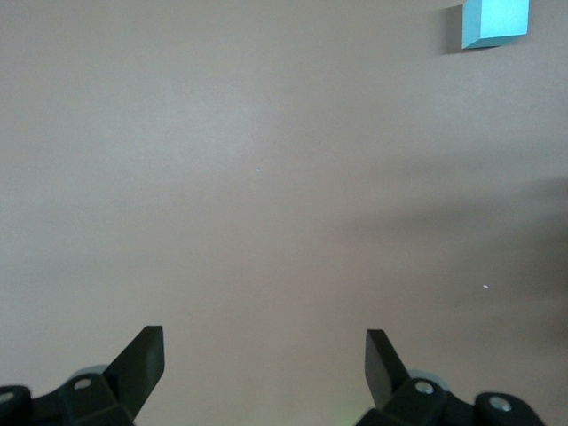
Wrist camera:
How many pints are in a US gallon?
There are 8 US pints in a US gallon.

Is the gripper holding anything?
No, there is nothing between its fingers.

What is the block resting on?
a plain greyish surface

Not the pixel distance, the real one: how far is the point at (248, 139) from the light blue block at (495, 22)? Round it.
About 15 inches.

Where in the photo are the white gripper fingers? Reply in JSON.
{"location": "bottom left and bottom right", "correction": "the gripper fingers are black, not white"}

